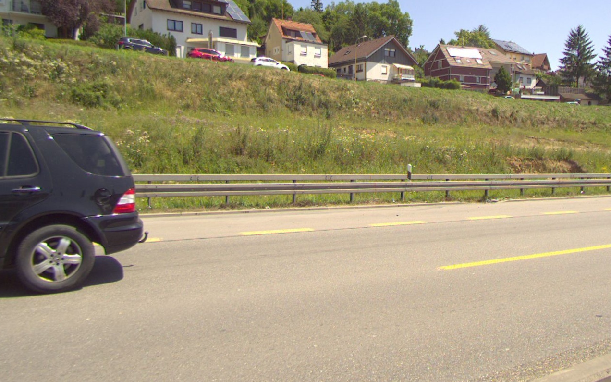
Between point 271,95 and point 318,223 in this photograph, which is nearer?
point 318,223

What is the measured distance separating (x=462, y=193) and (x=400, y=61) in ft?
208

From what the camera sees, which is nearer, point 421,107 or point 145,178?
point 145,178

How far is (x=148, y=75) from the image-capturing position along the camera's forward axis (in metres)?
34.1

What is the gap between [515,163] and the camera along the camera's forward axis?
26289 millimetres

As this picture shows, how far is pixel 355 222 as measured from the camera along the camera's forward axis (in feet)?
33.6

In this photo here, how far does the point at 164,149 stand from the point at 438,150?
19175 mm

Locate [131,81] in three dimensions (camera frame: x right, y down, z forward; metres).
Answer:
(-11.65, -7.04, 32.15)

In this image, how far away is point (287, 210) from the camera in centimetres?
1204

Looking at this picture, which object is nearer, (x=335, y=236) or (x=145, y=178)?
(x=145, y=178)

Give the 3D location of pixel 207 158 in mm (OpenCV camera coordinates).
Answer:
(-3433, -1124, 16967)

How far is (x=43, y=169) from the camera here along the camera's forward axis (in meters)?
2.42

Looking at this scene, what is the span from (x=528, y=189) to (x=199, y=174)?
16431mm

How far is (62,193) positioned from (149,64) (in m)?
35.2

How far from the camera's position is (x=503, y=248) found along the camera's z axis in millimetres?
7579

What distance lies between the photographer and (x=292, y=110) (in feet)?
125

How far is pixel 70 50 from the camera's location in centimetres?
3326

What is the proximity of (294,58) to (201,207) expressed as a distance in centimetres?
6155

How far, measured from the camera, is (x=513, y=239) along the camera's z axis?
8439 millimetres

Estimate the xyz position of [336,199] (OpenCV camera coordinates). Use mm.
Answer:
(961, 245, 14358)

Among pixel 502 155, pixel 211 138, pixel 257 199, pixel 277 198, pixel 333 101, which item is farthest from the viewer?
pixel 333 101

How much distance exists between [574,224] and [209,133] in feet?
42.8

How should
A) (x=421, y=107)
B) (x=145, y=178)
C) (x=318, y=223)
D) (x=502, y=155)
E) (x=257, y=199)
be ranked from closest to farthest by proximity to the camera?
(x=145, y=178) → (x=318, y=223) → (x=257, y=199) → (x=502, y=155) → (x=421, y=107)
